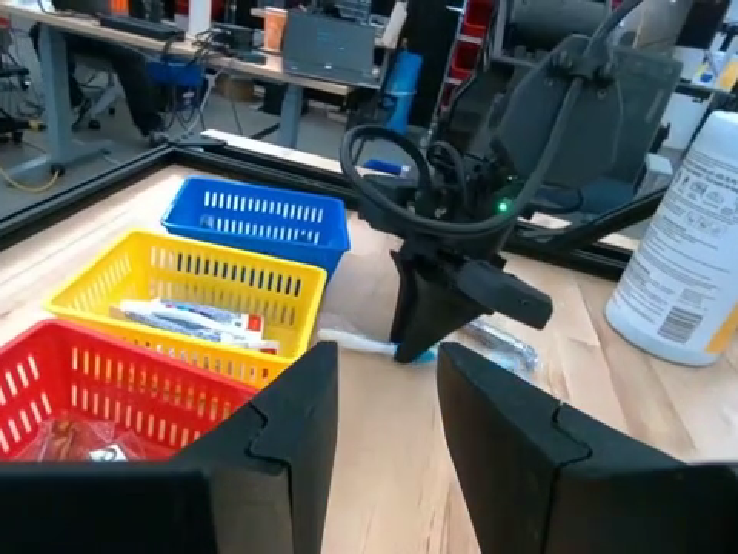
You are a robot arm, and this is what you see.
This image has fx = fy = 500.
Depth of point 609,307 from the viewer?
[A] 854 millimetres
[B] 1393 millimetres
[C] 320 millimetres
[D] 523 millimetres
D
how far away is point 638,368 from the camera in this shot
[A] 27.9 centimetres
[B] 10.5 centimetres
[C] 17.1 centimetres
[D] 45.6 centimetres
D
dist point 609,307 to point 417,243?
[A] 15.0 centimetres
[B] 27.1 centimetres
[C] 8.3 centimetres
B
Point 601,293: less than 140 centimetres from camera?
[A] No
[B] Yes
B
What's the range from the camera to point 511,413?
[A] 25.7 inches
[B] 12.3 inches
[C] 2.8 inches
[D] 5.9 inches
C
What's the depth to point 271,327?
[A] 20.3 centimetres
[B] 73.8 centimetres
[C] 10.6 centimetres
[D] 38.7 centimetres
D
